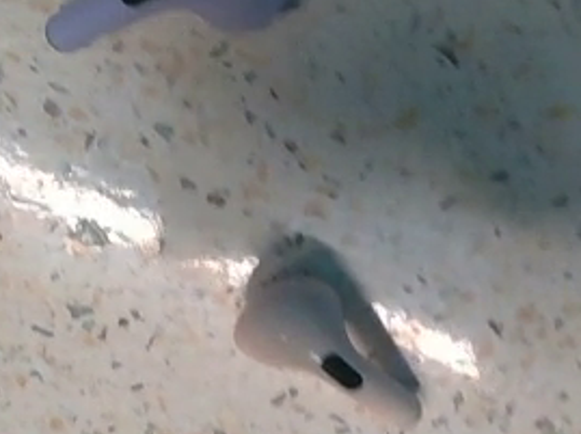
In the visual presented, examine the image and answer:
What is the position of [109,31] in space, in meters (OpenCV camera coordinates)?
(-0.024, -0.024, 0.111)

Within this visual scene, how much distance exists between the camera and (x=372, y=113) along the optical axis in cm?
11.9

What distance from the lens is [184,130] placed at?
0.122 metres

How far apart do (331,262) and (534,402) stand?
41 mm

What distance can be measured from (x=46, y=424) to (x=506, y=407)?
2.99 inches

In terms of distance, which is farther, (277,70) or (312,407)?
(312,407)

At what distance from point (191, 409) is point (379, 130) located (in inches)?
2.21

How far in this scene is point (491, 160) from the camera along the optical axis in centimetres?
12.0

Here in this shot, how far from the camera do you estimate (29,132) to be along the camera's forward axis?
0.124 meters

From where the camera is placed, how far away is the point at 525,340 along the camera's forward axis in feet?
0.429

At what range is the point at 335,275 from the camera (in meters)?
0.129

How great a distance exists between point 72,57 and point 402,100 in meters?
0.047

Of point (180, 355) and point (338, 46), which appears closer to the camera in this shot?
point (338, 46)

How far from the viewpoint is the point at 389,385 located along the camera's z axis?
13.4cm

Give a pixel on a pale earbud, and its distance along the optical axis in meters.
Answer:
(322, 329), 0.125 meters

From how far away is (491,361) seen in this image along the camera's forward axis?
13.3cm

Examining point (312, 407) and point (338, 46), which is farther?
point (312, 407)

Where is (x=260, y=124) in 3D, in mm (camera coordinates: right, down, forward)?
(-4, -13, 121)
